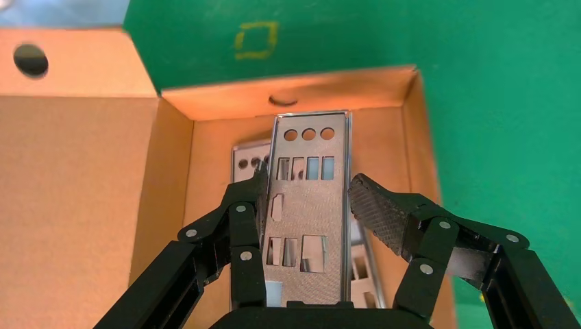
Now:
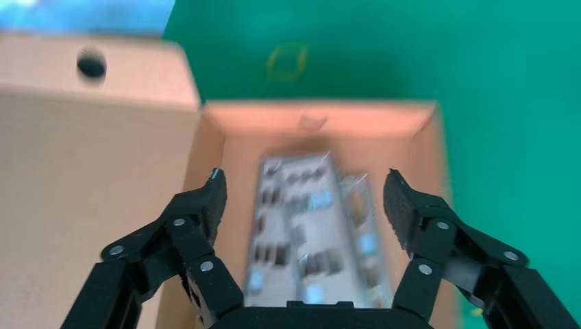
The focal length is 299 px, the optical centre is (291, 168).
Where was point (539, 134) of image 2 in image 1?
[566, 86]
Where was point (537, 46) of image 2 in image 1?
out of view
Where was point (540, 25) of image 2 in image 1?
out of view
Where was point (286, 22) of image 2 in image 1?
out of view
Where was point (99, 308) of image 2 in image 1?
on the gripper
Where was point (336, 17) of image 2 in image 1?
out of view
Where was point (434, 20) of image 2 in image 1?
out of view
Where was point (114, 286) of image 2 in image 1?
on the gripper
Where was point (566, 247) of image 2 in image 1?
out of view
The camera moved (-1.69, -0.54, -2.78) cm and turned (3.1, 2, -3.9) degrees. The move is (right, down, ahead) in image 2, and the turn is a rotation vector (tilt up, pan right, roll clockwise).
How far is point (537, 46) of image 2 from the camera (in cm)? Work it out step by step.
Match in image 1: out of view, so can't triangulate
Depth ~ 26.9 cm
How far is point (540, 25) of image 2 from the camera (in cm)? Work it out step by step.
Match in image 1: out of view, so can't triangulate
Depth ~ 27.6 cm
